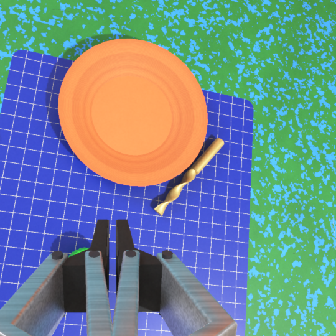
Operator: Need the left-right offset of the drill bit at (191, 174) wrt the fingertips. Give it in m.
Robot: About 0.080 metres to the right, I think.
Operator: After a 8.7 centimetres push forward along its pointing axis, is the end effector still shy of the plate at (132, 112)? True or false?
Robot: true
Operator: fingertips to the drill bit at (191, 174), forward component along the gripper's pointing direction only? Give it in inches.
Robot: That'd be 6.3 inches.
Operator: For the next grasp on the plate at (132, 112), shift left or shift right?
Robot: Right, that's it.
